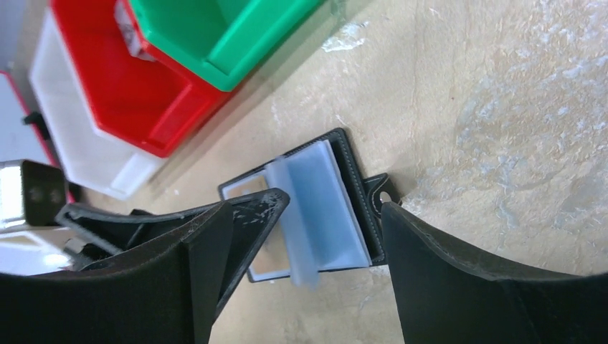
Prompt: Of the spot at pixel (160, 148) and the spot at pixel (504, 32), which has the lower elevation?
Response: The spot at pixel (504, 32).

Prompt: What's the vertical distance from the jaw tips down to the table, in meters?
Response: 0.085 m.

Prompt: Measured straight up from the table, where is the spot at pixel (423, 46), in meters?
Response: 0.000 m.

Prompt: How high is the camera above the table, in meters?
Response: 0.201 m.

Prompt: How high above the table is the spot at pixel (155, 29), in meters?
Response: 0.078 m.

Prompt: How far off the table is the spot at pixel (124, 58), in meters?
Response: 0.035 m.

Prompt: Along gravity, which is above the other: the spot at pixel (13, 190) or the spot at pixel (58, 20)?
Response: The spot at pixel (13, 190).

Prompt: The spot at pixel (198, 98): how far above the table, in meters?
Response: 0.039 m.

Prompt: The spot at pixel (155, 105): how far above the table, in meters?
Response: 0.026 m.

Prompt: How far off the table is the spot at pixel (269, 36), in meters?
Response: 0.033 m.

